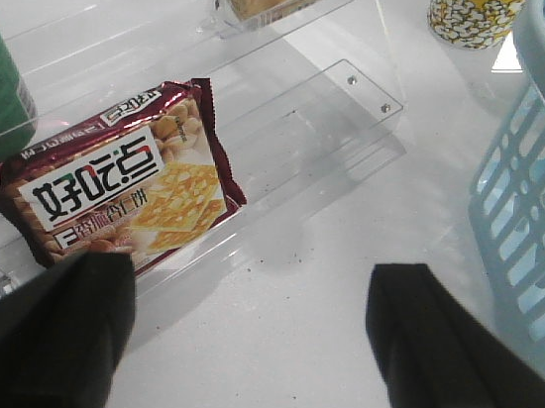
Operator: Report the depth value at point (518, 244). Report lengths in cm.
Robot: 33.8 centimeters.
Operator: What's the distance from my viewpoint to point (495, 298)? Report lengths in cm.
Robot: 37.8 centimeters.
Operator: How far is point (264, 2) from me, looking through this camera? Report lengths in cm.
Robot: 34.2 centimeters.
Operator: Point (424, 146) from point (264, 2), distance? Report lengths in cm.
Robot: 20.5 centimeters.
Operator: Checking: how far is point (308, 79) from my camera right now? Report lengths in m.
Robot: 0.486 meters.
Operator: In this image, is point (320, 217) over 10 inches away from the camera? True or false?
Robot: True.
